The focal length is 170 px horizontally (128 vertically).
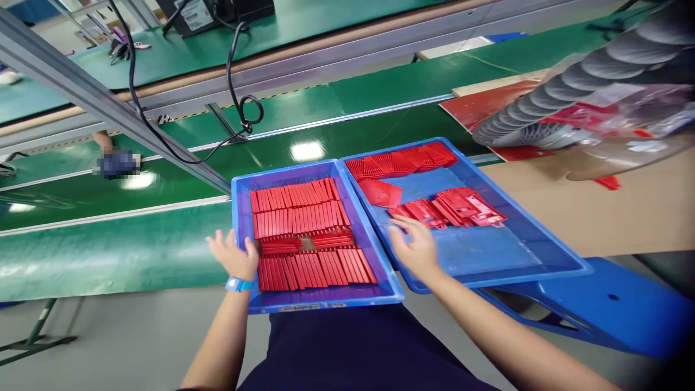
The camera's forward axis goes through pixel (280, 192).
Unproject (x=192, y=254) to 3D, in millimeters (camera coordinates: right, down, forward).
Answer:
(-351, 328, 670)

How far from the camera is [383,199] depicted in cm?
55.3

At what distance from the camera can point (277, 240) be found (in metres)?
0.54

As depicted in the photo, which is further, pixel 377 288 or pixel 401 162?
pixel 401 162

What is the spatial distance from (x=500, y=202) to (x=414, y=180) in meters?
0.21

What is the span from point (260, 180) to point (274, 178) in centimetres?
5.1

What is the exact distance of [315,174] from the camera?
2.059 feet

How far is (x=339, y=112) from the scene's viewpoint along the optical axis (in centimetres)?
83.9

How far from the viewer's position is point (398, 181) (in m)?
0.61

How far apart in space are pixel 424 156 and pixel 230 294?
772 millimetres

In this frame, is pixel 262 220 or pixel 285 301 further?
pixel 262 220

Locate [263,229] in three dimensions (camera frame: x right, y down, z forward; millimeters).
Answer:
(-57, 162, 565)

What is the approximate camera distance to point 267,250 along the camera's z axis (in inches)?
20.90

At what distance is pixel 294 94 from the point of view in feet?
3.54

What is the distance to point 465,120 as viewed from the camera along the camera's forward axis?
68.6 cm

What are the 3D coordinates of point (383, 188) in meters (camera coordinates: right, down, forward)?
(0.350, -0.018, 0.572)

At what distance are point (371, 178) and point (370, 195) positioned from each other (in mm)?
81

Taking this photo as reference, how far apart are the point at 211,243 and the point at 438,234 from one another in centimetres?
65.7

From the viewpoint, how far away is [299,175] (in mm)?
626

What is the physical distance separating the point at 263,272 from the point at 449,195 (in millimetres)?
661
